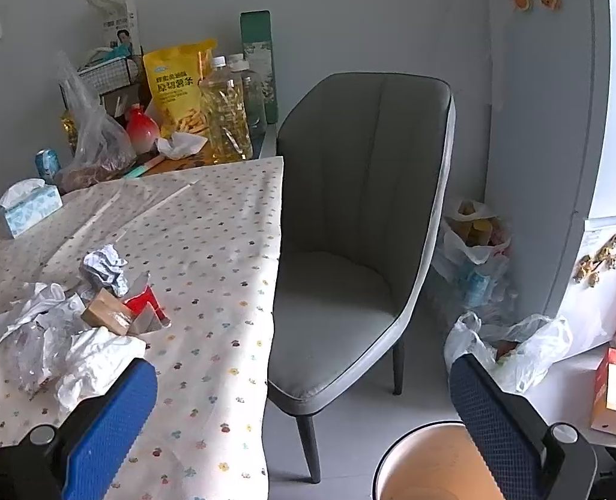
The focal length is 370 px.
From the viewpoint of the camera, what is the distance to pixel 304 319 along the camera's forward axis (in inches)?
30.10

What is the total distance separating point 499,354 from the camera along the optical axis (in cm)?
102.0

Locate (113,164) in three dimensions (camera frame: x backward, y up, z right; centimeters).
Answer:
(-78.8, 20.7, -46.8)

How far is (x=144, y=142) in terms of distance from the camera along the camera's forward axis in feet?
2.842

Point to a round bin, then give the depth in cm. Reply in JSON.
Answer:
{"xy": [446, 496], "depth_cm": 59.5}

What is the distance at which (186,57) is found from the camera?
2.770 feet

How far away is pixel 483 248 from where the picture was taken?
1.052 m

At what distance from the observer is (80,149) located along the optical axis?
770mm

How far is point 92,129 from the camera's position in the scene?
77.1 cm

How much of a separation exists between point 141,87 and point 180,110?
0.802 ft

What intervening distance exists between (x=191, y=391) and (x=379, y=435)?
2.765ft

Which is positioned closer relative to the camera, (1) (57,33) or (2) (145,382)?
(2) (145,382)

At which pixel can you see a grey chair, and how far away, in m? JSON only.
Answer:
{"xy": [356, 231], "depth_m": 0.908}

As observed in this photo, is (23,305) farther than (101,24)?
No

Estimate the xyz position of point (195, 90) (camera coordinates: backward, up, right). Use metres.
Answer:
(-0.892, 0.428, -0.300)

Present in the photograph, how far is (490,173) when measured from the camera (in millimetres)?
1194

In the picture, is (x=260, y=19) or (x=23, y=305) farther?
(x=260, y=19)

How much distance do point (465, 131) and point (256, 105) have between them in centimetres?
72.0

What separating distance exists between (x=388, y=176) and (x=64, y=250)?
2.150 feet

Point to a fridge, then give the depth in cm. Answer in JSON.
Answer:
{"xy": [596, 81], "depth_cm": 58.5}
